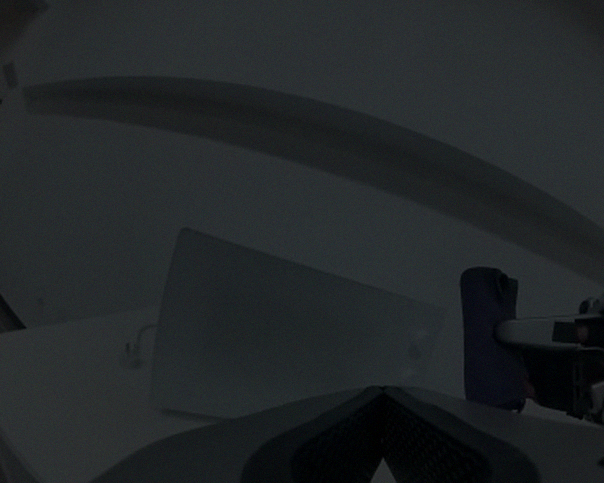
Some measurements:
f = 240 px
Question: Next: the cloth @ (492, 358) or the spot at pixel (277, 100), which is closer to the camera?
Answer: The cloth @ (492, 358).

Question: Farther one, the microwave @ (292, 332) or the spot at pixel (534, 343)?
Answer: The microwave @ (292, 332).

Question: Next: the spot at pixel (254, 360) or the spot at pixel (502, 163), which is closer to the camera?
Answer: The spot at pixel (254, 360).

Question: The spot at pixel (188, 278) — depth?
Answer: 31 centimetres.

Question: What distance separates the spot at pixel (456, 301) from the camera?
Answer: 75 centimetres.

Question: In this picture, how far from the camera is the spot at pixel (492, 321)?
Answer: 18 centimetres.

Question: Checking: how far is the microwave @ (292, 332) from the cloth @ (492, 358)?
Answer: 26 centimetres.

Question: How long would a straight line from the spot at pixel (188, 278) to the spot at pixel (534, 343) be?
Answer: 38 centimetres.

